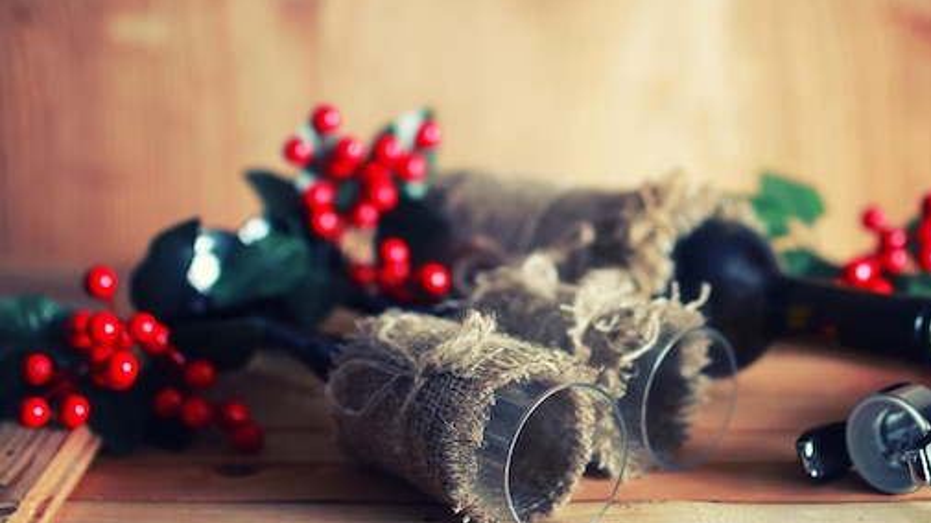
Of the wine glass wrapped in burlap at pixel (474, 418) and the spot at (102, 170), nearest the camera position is the wine glass wrapped in burlap at pixel (474, 418).
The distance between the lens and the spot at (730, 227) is 779 mm.
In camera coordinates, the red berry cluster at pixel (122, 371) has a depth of 709 mm.
